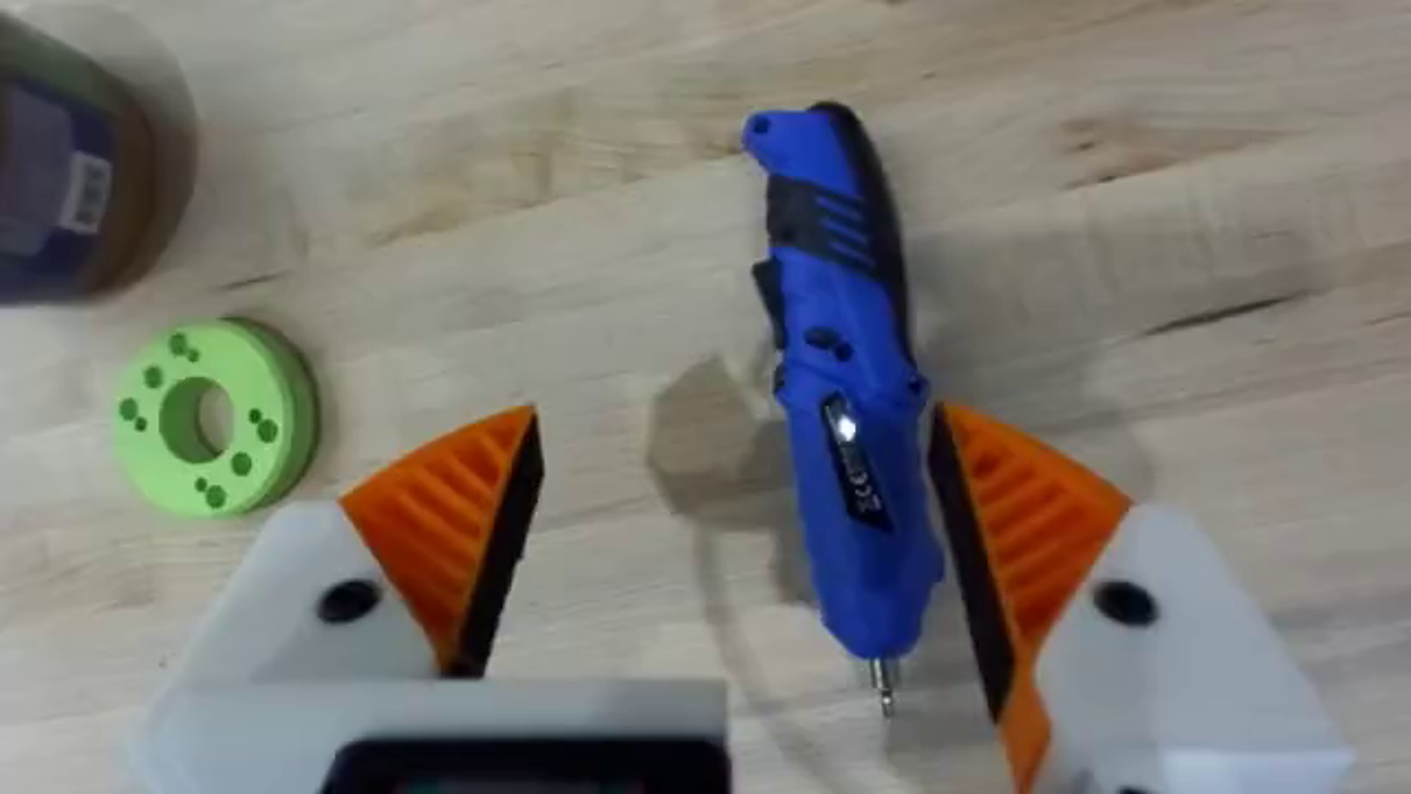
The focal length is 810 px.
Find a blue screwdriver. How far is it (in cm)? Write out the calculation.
Location: (830, 276)
Endpoints: (801, 112), (898, 659)
Span in the image = √((898 − 801)² + (659 − 112)²) = 556 px
Real span ≈ 19.8 cm
Depth = focal length × real span ÷ span in the image = 810 × 19.8 ÷ 556 = 28.8 cm
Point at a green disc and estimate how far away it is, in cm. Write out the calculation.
Location: (203, 481)
Endpoints: (115, 417), (316, 417)
Span in the image = 316 − 115 = 201 px
Real span ≈ 8.9 cm
Depth = focal length × real span ÷ span in the image = 810 × 8.9 ÷ 201 = 35.9 cm
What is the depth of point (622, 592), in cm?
33.9
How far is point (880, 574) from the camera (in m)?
0.278
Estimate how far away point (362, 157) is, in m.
0.358
